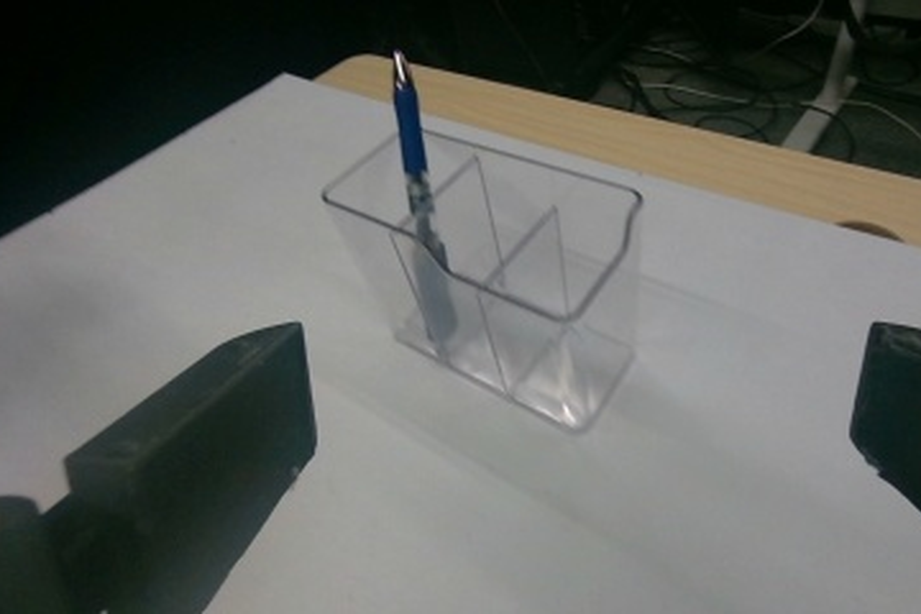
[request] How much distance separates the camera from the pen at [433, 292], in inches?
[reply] I'd say 9.5 in.
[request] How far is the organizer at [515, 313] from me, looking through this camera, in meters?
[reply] The camera is 0.208 m from the organizer at [515, 313].
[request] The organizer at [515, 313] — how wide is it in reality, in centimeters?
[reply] Roughly 14.9 cm.
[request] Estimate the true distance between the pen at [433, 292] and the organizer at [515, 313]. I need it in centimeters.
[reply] Somewhere around 5.0 cm.
